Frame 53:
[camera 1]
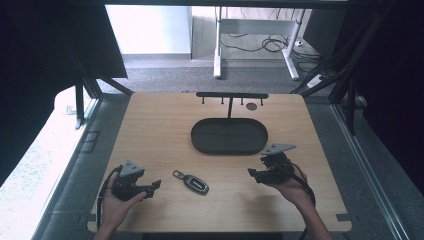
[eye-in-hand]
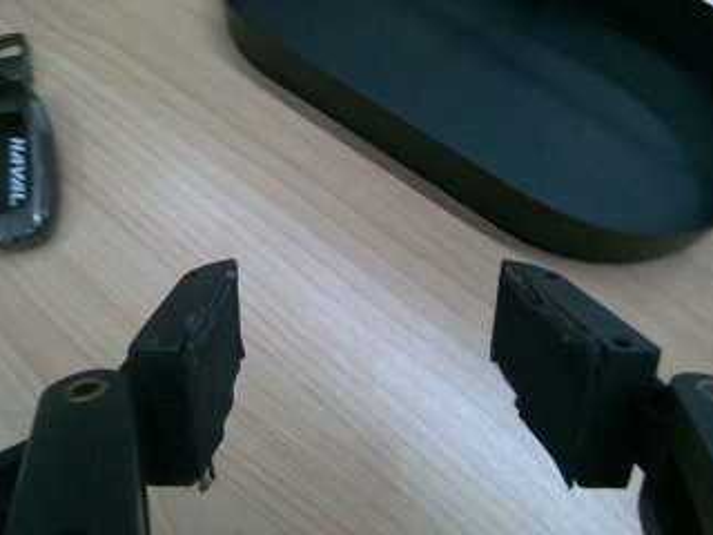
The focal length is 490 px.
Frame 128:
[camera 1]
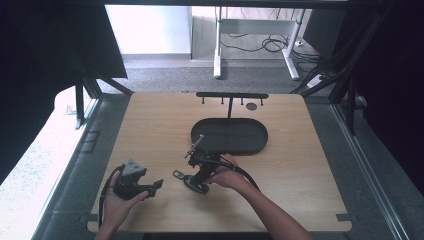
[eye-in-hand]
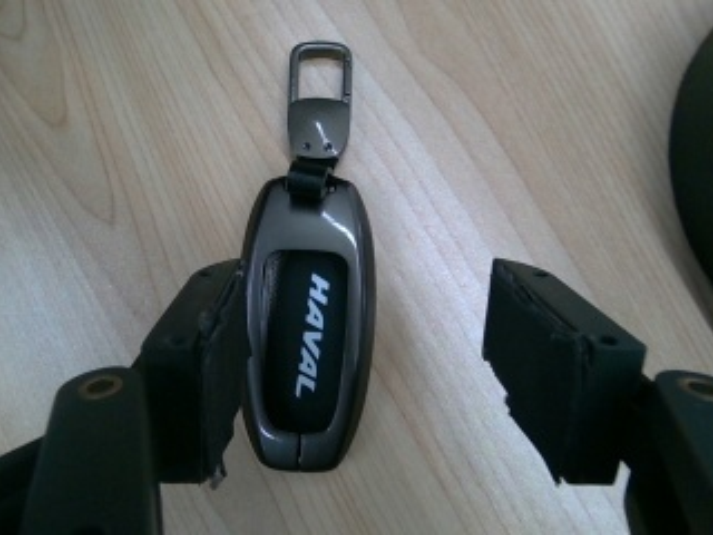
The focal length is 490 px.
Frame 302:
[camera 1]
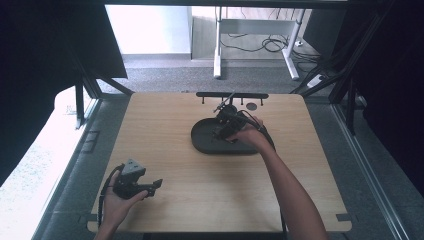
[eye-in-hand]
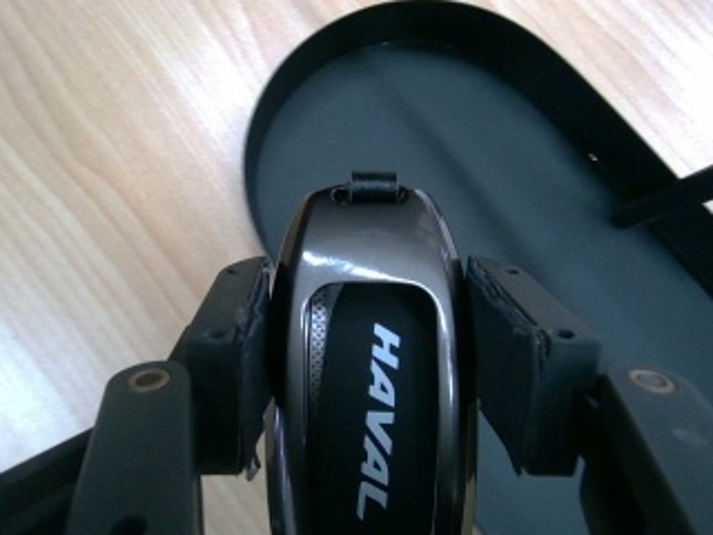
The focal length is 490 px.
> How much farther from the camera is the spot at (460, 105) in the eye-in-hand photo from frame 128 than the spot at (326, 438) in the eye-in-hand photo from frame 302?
3.3 inches
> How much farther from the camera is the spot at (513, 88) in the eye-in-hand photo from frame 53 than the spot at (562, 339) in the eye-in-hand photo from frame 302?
7.5 inches
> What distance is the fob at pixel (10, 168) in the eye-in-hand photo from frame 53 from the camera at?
8.3 inches
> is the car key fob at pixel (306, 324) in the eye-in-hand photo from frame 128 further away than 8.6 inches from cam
no
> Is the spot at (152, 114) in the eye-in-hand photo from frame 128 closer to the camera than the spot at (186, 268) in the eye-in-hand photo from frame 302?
yes
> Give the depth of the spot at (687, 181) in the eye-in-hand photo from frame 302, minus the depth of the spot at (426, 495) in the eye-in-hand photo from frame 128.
1.6 inches
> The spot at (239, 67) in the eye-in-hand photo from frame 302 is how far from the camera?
9.3 inches
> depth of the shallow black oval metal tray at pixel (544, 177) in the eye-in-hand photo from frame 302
9.2 inches
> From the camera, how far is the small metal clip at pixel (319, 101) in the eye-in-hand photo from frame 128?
6.2 inches
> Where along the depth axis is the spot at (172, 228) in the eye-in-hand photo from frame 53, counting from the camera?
8.5 inches
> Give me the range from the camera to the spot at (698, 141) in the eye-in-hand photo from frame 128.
6.1 inches
